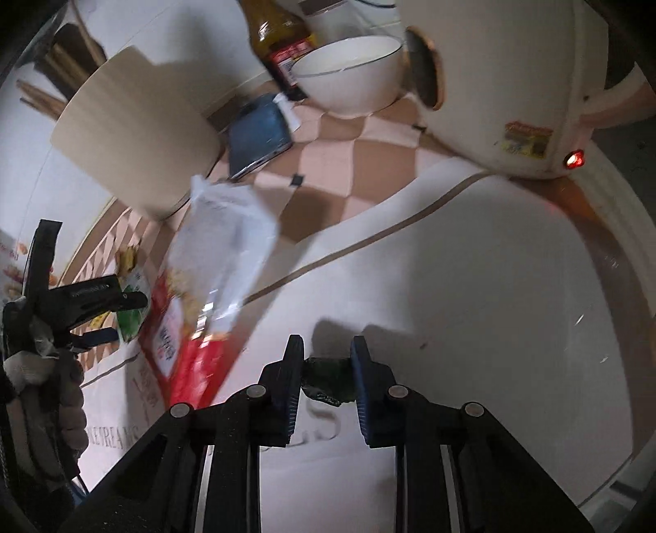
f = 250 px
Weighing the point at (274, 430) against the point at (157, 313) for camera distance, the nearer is the point at (274, 430).
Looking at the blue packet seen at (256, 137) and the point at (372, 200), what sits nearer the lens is the point at (372, 200).
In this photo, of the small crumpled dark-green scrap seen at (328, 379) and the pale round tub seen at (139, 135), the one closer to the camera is the small crumpled dark-green scrap.
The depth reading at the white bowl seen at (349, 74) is 6 in.
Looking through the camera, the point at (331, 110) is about 8 in away.
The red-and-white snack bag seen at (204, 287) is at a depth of 6 in.
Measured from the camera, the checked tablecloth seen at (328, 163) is 8 in away.
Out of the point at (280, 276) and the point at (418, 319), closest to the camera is the point at (418, 319).
